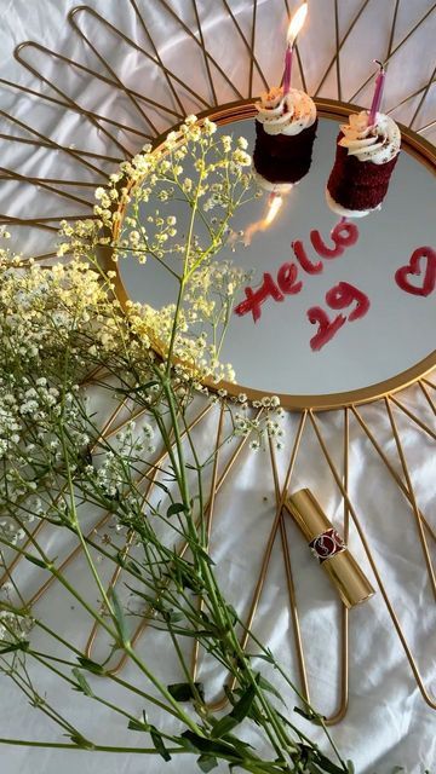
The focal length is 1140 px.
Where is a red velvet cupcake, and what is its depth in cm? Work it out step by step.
Pixel: (362, 165)
Endpoints: (346, 217), (379, 113)
Size in the image = √((379 - 346)² + (217 - 113)²) = 109 px
True size ≈ 7.2 cm
Depth = focal length · true size / size in the image = 1140 · 7.2 / 109 = 75.3 cm
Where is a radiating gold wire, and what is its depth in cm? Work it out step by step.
Pixel: (345, 608)
Endpoints: (338, 722), (348, 410)
Size in the image = √((348 - 338)² + (722 - 410)²) = 312 px
True size ≈ 18.6 cm
Depth = focal length · true size / size in the image = 1140 · 18.6 / 312 = 68.0 cm
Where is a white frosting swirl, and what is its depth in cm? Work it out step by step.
Pixel: (371, 138)
Endpoints: (340, 130), (400, 145)
Size in the image = √((400 - 340)² + (145 - 130)²) = 62 px
True size ≈ 4.0 cm
Depth = focal length · true size / size in the image = 1140 · 4.0 / 62 = 73.5 cm
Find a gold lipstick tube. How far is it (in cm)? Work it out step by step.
Pixel: (330, 548)
Endpoints: (293, 492), (362, 601)
Size in the image = √((362 - 293)² + (601 - 492)²) = 129 px
True size ≈ 7.8 cm
Depth = focal length · true size / size in the image = 1140 · 7.8 / 129 = 68.9 cm
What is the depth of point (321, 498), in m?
0.720
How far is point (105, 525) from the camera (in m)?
0.723
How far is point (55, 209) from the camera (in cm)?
80.1
